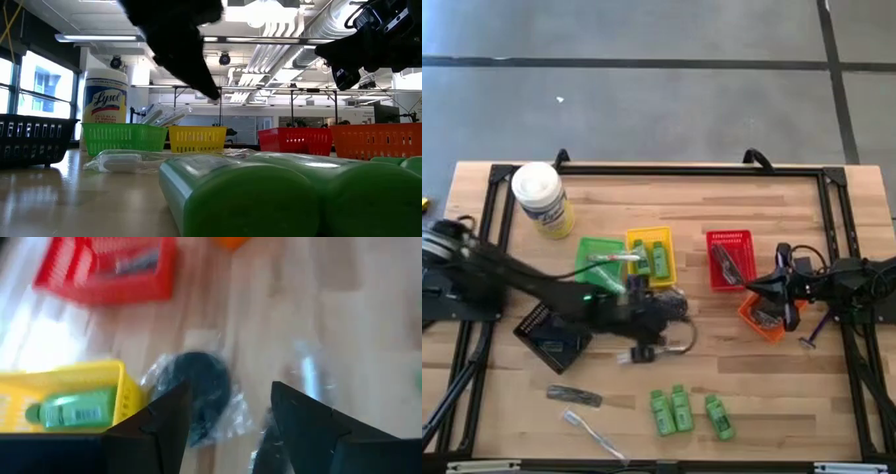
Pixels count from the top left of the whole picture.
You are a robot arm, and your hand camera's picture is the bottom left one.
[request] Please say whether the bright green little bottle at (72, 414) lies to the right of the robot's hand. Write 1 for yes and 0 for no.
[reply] 0
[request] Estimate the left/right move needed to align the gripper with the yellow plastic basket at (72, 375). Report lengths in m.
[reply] left by 0.129 m
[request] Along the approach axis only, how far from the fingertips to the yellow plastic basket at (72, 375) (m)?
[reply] 0.067 m
